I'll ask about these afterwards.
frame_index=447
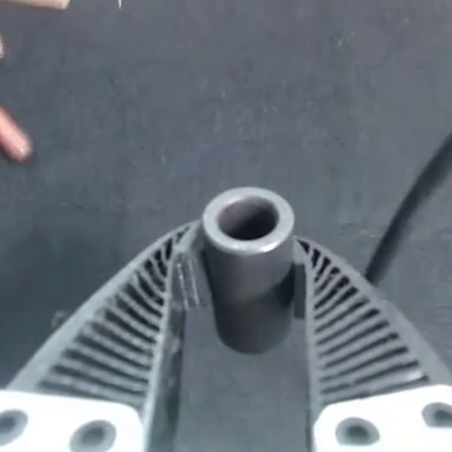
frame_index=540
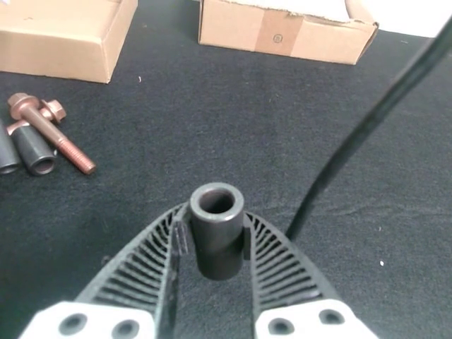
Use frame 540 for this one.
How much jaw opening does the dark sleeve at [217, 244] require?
Around 0.020 metres across.
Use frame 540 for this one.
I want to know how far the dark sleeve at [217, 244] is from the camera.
Depth: 0.118 metres.
